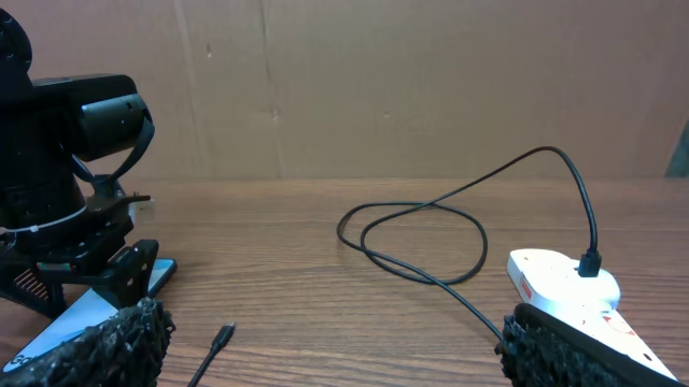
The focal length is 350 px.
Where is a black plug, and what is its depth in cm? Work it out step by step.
Position in the image: (589, 263)
Endpoints: (586, 276), (593, 250)
Size in pixels = sqrt((593 - 586)**2 + (276 - 250)**2) = 27 px
Actual size ~ 2.3 cm
Distance = focal length * actual size / size in pixels = 350 * 2.3 / 27 = 29.8 cm
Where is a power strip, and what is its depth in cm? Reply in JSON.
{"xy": [579, 300], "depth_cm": 26.6}
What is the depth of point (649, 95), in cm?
52.0
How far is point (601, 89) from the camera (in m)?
0.524
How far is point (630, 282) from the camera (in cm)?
35.2
